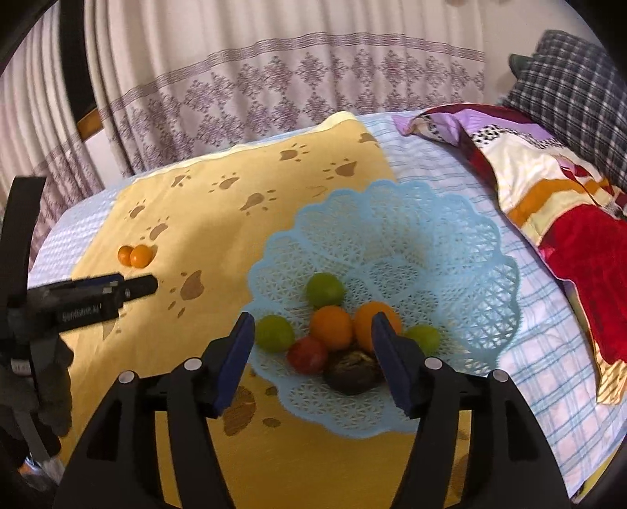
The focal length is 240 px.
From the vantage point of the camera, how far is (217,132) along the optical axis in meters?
0.814

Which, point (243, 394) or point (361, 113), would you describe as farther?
point (361, 113)

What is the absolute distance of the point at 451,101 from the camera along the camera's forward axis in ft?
2.444

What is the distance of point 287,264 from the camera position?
224 mm

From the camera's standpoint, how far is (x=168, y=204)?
421mm

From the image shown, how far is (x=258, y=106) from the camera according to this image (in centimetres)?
74.7

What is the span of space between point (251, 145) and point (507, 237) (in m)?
0.558

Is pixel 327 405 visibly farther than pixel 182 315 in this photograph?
No

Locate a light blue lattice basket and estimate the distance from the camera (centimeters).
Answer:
(450, 250), 18.8 centimeters

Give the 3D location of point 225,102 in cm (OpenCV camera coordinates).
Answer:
(-29.3, -52.9, 66.2)

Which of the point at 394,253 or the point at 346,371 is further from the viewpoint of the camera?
the point at 394,253

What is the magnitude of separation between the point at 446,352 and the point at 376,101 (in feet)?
2.959

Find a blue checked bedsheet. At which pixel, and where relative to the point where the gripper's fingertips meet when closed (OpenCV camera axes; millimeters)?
(431,156), offset (222, -224, 250)

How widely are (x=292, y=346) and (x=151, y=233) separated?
14.00 inches

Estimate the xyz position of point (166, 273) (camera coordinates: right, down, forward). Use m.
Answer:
(-0.199, 0.022, 0.291)

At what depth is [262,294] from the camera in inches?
7.93

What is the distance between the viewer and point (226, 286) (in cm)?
25.4

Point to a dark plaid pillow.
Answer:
[579,93]

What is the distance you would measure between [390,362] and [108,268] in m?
0.451

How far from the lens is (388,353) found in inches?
3.50
